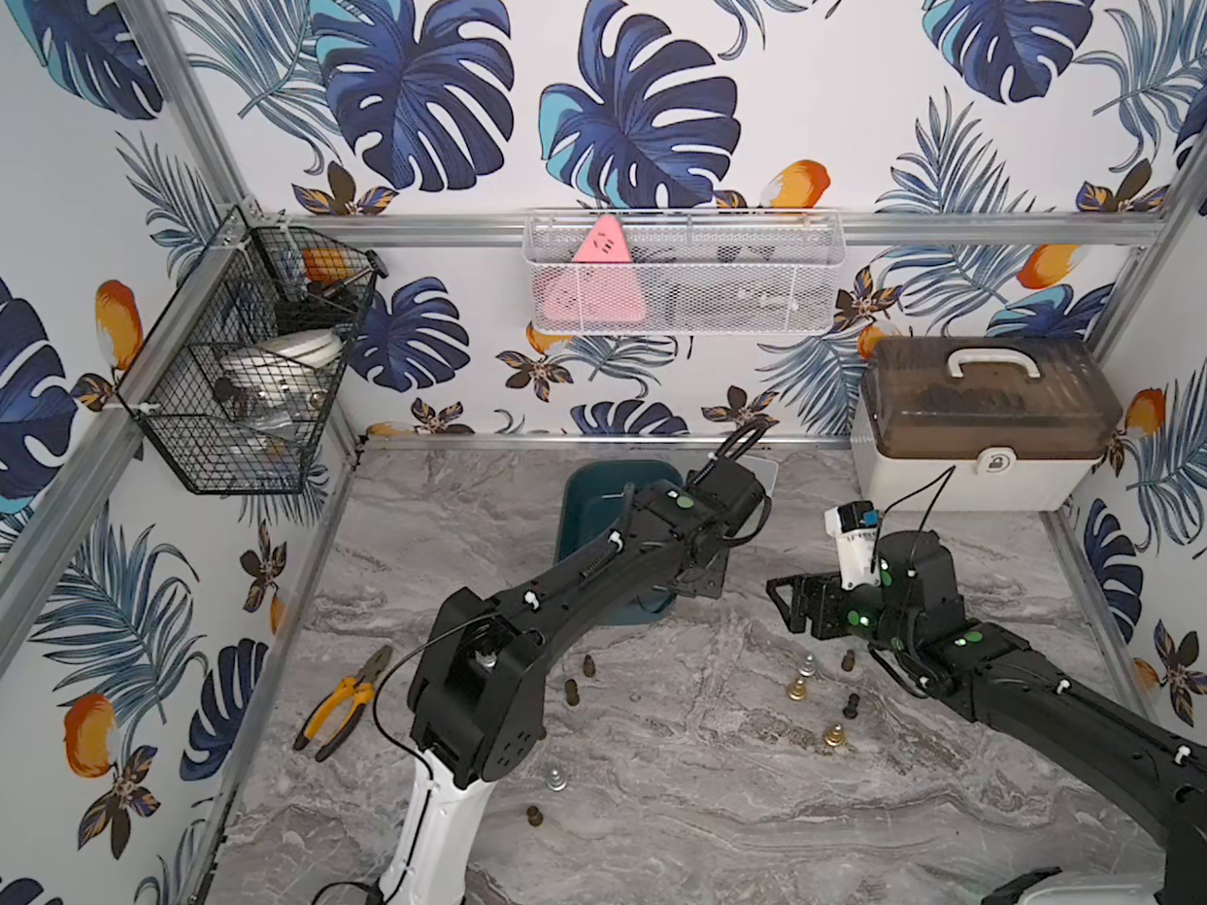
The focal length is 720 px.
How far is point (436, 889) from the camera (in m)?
0.63
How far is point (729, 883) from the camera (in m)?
0.81
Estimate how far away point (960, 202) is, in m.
0.94
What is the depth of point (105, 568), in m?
0.72
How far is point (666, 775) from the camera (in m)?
0.89
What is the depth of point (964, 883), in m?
0.81
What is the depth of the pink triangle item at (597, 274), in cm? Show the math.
Real size ≈ 12.6 cm
Opposite edges: (597, 222), (597, 326)
Size in the image = 326 - 222 = 104 px
Distance from the camera = focal length · real size / size in the image = 720 · 12.6 / 104 = 87.2 cm
